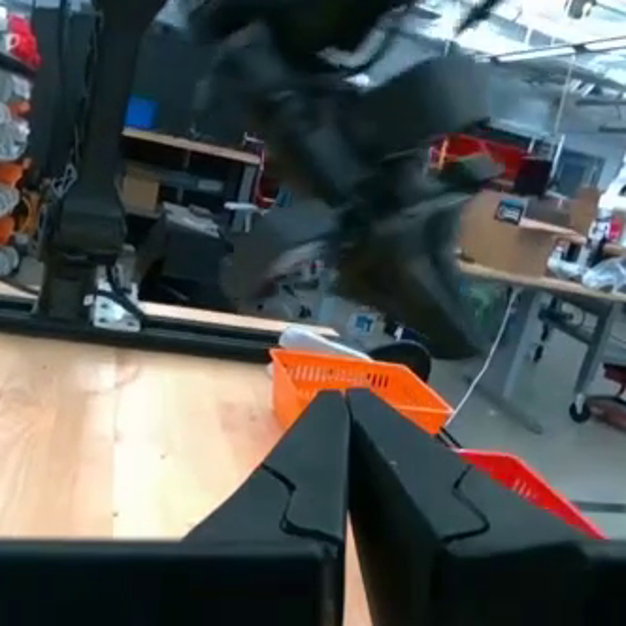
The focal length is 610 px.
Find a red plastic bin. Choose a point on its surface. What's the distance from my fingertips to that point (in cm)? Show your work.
Where the fingertips would meet: pixel (341, 413), depth ≈ 10.9 cm
Red plastic bin: pixel (511, 464), depth ≈ 47.2 cm
Forward = object depth − fingertip depth = 47.2 − 10.9 = 36.3 cm
Right of the fingertips ≈ 16.7 cm
Down from the fingertips ≈ 10.2 cm
Distance = √(forward² + right² + down²) = √(36.3² + 16.7² + 10.2²) = 41.2 cm
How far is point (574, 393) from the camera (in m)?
3.66
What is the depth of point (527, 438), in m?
2.96
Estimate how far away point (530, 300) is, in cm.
326.0
